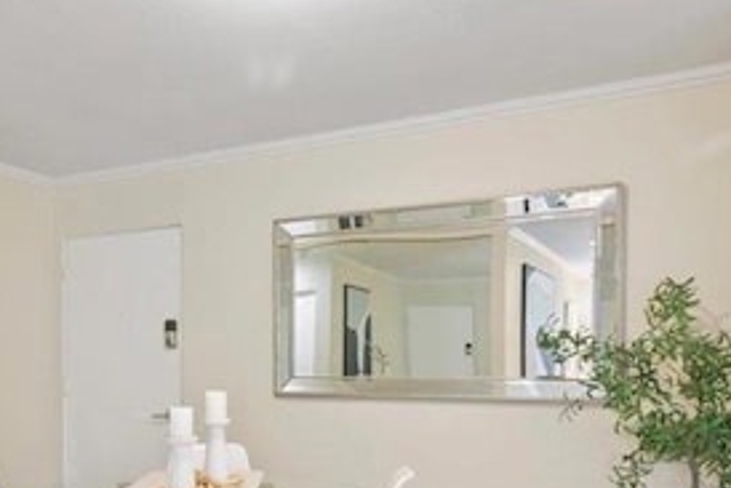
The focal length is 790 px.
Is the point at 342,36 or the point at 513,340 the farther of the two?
the point at 513,340

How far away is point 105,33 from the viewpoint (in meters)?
2.88

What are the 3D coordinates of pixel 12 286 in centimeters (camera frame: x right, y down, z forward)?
(-208, 24, 444)

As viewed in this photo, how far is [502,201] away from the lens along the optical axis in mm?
3792

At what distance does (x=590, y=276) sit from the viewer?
3.63 m

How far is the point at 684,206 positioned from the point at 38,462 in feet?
12.1

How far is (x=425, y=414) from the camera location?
3.81 m

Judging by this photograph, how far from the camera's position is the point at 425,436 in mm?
3788

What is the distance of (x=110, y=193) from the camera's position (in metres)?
4.72

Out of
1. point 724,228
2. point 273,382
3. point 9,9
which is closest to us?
point 9,9

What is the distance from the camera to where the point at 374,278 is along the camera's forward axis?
4019mm

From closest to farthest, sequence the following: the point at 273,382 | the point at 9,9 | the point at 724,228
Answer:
the point at 9,9
the point at 724,228
the point at 273,382

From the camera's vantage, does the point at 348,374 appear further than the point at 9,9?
Yes

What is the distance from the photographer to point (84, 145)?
4.19 meters

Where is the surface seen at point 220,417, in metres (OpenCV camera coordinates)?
(-0.49, 0.58, 2.56)

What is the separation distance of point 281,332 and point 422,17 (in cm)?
185

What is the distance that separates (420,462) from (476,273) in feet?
3.07

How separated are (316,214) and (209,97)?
0.88 metres

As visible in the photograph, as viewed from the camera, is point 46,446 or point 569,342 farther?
point 46,446

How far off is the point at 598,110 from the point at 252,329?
196cm

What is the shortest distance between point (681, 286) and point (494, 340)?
81 cm

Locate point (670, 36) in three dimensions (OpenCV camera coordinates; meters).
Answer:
(1.07, -0.72, 3.19)

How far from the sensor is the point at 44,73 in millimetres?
3192
